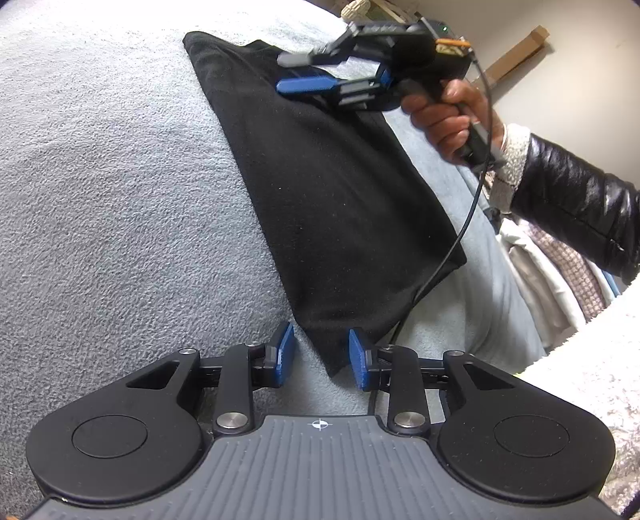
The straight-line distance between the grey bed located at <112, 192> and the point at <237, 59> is 21 cm.
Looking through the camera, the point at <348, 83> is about 29 cm away.
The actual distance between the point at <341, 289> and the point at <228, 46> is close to 29 cm.
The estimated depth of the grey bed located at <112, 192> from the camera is 14 cm.
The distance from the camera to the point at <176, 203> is 17 cm.
